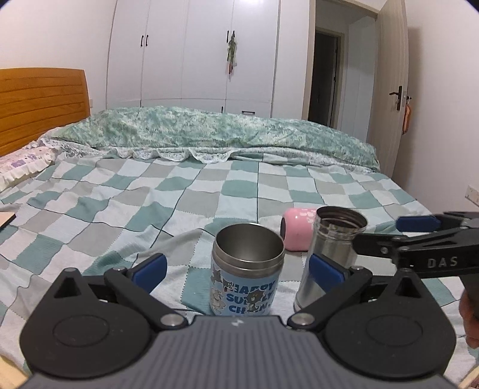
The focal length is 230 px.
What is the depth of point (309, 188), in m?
0.691
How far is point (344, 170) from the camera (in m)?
0.870
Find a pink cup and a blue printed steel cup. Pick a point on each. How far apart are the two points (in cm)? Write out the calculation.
Pink cup: pixel (296, 222), depth ≈ 37.7 cm
Blue printed steel cup: pixel (248, 253), depth ≈ 24.5 cm
Difference across the image ≈ 9.1 cm
Depth difference = 37.7 − 24.5 = 13.2 cm
Distance = √(difference across the image² + depth difference²) = √(9.1² + 13.2²) = 16.0 cm
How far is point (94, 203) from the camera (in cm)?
49.0
